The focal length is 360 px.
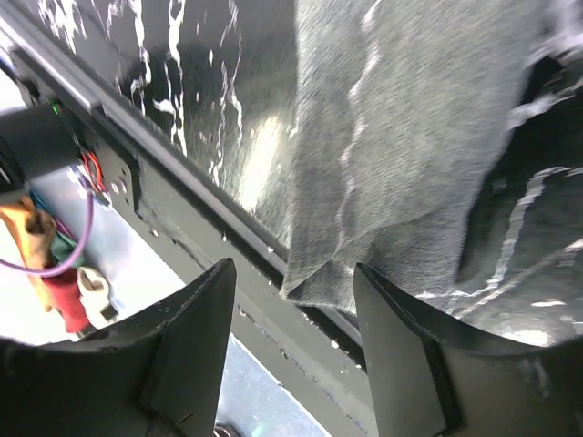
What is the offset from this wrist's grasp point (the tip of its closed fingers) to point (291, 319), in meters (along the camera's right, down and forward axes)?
(-0.001, 0.053, 0.118)

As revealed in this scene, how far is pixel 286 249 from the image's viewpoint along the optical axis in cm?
23.2

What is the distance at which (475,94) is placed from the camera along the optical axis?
116 mm

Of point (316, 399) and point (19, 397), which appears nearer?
point (19, 397)

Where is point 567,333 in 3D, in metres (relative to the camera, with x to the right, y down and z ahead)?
(0.106, 0.043, 0.137)

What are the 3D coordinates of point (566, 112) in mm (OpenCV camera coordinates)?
(80, -33, 105)

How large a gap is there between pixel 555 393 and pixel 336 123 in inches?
4.91

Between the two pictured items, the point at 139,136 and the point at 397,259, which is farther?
the point at 139,136

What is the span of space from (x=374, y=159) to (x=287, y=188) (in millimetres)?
67

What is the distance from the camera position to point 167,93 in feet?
0.757

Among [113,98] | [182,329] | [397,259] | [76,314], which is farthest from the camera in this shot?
[76,314]

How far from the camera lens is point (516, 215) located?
5.05 inches

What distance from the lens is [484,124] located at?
0.119 metres

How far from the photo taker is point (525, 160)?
118 mm

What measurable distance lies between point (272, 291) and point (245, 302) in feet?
0.150

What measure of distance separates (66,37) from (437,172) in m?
0.308

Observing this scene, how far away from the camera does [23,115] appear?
1.005ft

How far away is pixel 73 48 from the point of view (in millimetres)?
283

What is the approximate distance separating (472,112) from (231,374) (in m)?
0.392

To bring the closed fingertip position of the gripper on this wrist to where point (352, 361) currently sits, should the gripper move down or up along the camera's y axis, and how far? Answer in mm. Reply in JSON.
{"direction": "down", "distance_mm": 77}

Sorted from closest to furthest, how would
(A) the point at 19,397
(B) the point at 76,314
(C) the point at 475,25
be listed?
(A) the point at 19,397, (C) the point at 475,25, (B) the point at 76,314

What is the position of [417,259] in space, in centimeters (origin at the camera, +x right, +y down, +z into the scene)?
(5.5, 1.6, 16.0)

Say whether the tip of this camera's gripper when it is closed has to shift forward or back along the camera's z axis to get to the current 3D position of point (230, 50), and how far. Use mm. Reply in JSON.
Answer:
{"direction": "forward", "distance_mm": 29}

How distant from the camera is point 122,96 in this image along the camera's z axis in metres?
0.272

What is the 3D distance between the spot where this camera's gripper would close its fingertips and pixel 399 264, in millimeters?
54

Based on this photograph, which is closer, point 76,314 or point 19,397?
point 19,397

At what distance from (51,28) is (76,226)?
35.4 centimetres
